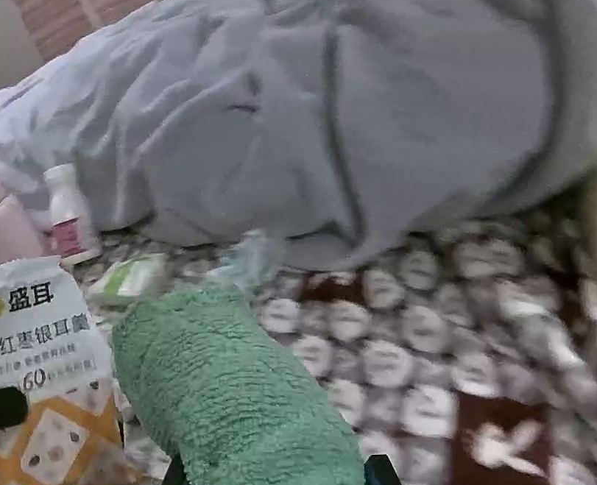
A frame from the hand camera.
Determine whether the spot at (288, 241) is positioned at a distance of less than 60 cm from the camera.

yep

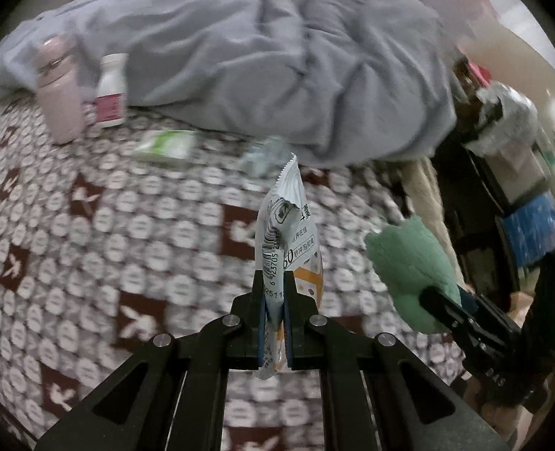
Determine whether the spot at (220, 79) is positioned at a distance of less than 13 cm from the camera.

nope

